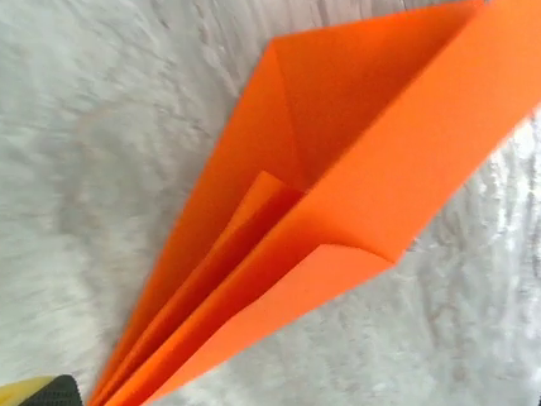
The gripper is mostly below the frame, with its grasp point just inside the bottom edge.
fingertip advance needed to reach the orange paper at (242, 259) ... 6 cm
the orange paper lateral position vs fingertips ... 2 cm left
